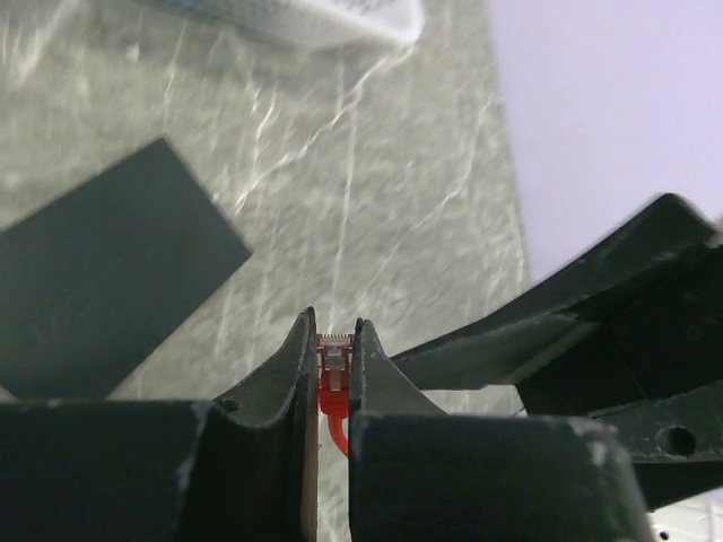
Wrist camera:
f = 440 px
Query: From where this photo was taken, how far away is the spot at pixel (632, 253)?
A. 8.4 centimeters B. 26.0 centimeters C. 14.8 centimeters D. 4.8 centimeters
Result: C. 14.8 centimeters
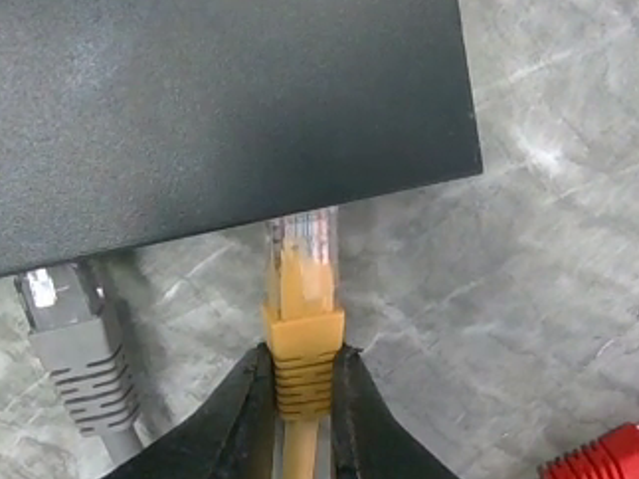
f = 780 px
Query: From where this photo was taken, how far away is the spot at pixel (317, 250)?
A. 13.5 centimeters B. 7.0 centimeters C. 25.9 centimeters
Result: A. 13.5 centimeters
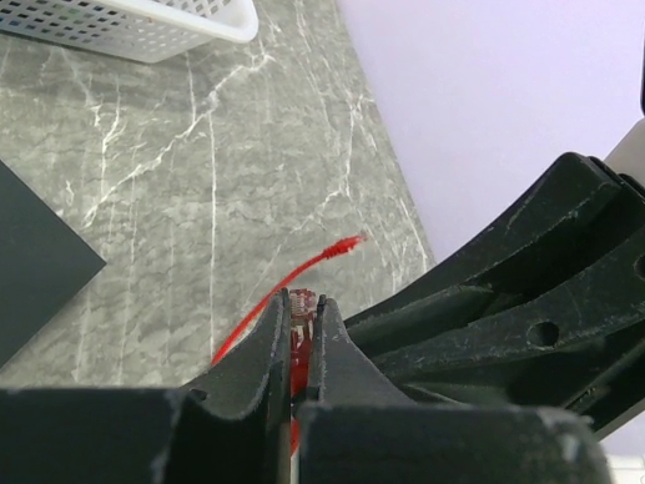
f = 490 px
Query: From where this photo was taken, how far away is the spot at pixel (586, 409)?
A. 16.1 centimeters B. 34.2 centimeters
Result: A. 16.1 centimeters
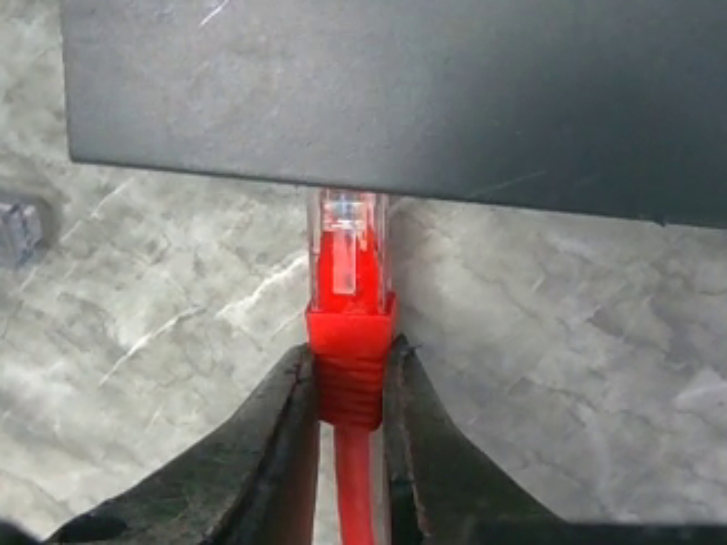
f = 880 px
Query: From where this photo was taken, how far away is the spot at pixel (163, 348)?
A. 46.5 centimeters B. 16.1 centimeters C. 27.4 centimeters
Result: B. 16.1 centimeters
